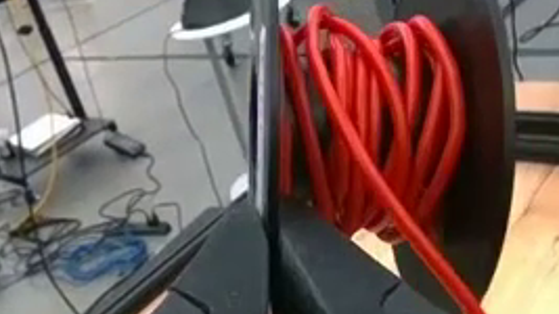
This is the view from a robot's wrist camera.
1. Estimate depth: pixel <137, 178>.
Roughly 2.8 m
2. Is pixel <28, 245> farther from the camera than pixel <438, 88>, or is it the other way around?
Pixel <28, 245>
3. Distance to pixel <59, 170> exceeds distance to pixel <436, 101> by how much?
Roughly 2.9 m
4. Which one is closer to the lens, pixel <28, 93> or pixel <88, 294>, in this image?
Pixel <88, 294>
